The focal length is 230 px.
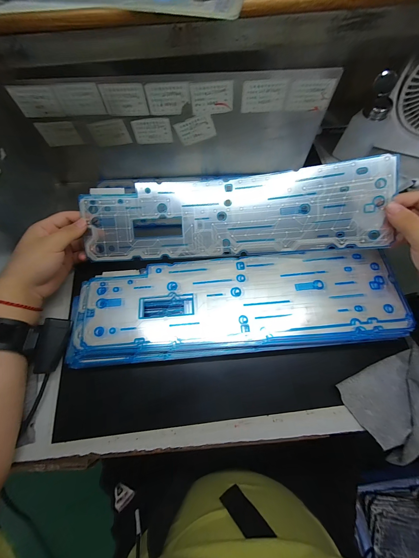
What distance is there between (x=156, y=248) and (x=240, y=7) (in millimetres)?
257

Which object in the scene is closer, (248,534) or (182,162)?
(248,534)

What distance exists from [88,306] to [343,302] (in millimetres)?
342

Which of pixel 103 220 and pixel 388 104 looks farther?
pixel 388 104

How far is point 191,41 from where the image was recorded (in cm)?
21.9

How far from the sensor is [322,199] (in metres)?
0.30

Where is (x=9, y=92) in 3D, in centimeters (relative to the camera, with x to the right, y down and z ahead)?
(-27.4, -25.7, 31.1)

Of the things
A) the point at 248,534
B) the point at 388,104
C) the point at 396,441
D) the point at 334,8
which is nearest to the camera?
the point at 334,8

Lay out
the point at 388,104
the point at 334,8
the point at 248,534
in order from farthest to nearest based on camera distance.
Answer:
the point at 388,104, the point at 248,534, the point at 334,8

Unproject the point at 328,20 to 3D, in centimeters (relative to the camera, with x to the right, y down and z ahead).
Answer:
(11.2, -24.3, 21.3)

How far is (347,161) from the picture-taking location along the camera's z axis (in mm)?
283

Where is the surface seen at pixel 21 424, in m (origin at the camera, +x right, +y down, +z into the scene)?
(-0.229, 0.178, 0.275)

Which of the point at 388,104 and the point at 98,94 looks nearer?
the point at 98,94

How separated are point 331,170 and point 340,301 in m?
0.17

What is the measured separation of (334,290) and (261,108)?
0.28m

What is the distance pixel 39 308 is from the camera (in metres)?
0.31

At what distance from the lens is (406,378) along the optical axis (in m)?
0.29

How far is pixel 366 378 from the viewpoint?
0.970ft

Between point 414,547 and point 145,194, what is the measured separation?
1408 mm

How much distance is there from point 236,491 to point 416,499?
38.81 inches

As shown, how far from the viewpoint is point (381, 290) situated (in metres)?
0.30

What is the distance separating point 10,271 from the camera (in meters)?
0.28

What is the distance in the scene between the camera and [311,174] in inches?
11.76
